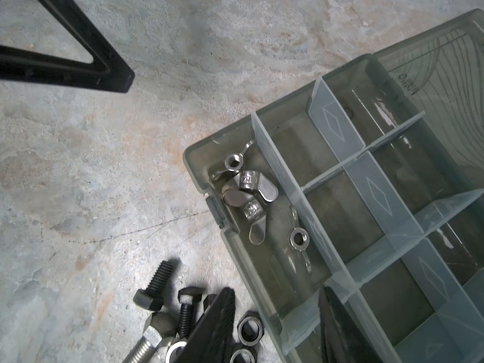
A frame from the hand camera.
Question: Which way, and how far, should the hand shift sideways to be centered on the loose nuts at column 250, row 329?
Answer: Left 1.9 cm

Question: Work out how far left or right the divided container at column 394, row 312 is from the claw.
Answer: Right 10.8 cm

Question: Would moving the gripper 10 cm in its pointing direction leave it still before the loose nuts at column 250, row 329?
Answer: No

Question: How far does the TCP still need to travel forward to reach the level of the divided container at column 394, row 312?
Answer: Around 6.0 cm

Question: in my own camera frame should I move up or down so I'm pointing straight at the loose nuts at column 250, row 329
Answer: Down

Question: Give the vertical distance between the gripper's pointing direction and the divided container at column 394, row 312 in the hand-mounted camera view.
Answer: Down 10.4 cm

